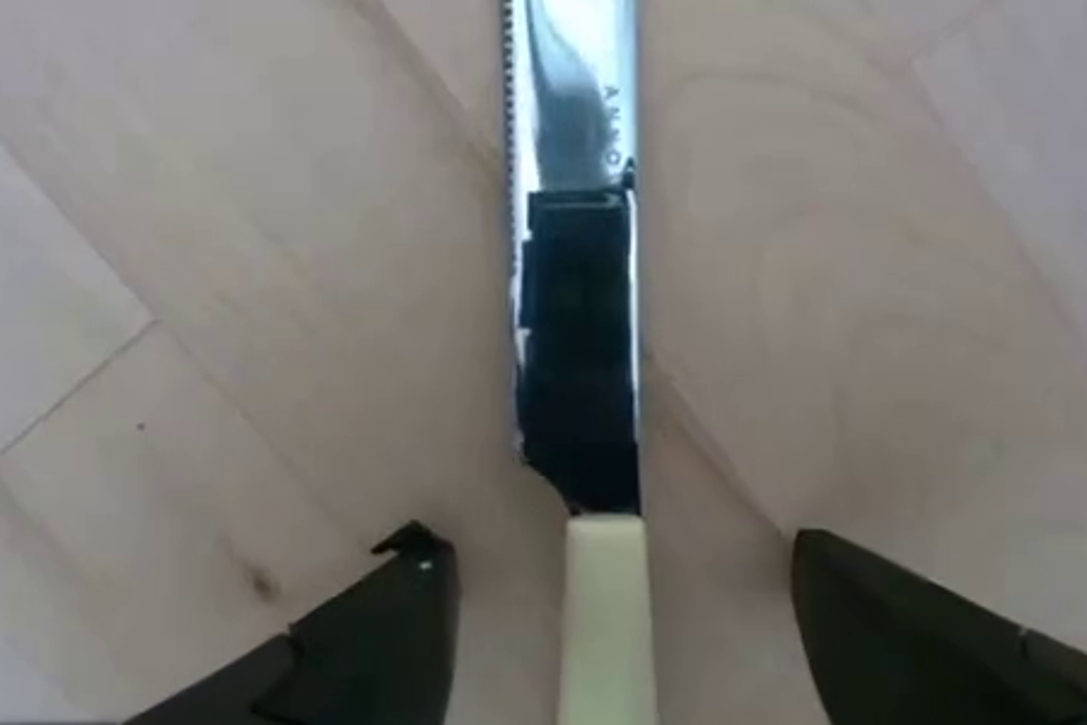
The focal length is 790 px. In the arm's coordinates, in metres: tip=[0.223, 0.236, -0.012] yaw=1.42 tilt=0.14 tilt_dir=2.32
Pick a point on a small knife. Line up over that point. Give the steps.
Small knife: pixel (590, 462)
Going straight down, the gripper lands at: (619, 558)
Offset right in the image ≈ -0.005 m
Offset up in the image ≈ 0.015 m
Image right, in the arm's axes = (cos(yaw), sin(yaw)) = (cos(1.42), sin(1.42)) = (0.150, 0.989)
Image up, in the arm's axes = (-sin(yaw), cos(yaw)) = (-0.989, 0.150)
Move = offset right * image right + offset up * image up = -0.005 * (0.150, 0.989) + 0.015 * (-0.989, 0.150) = (-0.016, -0.003) m
New position = tip + move = (0.223, 0.236) + (-0.016, -0.003) = (0.207, 0.233) m
Distance to move = sqrt((-0.016)^2 + (-0.003)^2) = 0.016 m
Lined up already (within 0.02 m)? 0.016 < 0.02, so yes
